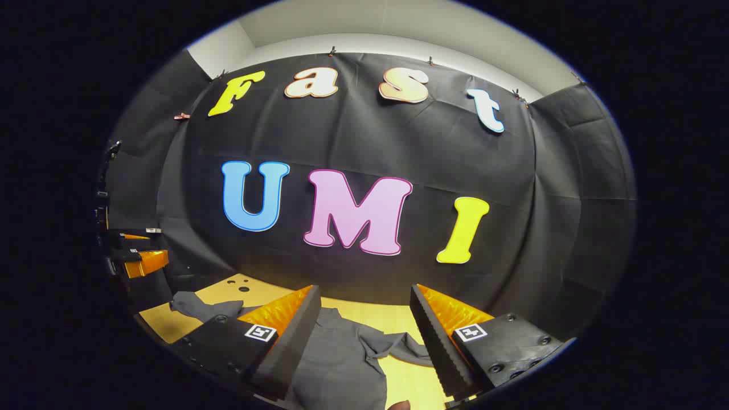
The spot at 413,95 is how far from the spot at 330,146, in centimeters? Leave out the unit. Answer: 42.4
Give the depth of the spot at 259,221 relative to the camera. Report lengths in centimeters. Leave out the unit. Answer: 60.8
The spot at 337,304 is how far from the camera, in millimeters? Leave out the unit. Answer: 687
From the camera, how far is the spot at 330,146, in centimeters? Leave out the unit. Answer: 60.8
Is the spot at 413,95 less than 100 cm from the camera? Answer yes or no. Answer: Yes.
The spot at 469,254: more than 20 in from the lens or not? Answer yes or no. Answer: Yes.
